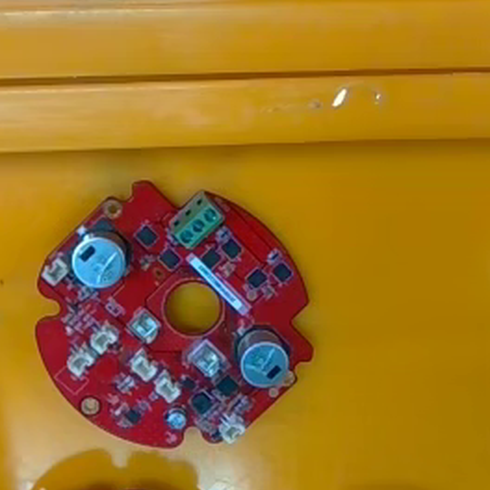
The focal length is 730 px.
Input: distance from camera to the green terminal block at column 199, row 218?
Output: The green terminal block at column 199, row 218 sits about 23.7 centimetres away.
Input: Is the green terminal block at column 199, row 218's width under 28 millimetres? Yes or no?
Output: yes
